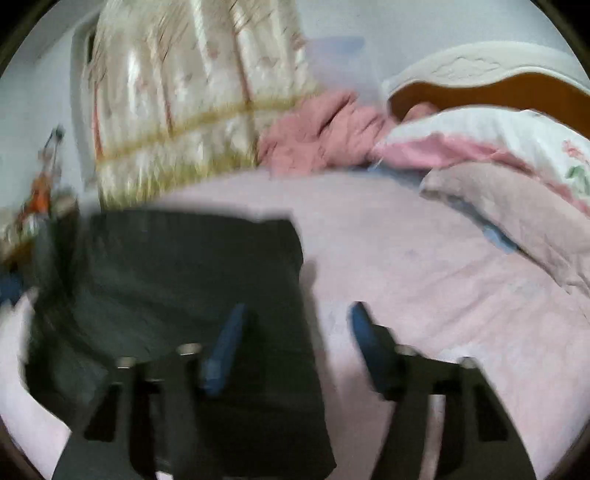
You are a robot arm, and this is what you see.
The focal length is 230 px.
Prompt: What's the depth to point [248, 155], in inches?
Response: 47.5 in

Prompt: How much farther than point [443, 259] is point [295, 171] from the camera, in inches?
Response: 26.1 in

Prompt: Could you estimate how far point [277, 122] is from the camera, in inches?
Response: 47.1 in

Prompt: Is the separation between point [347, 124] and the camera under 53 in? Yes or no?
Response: Yes

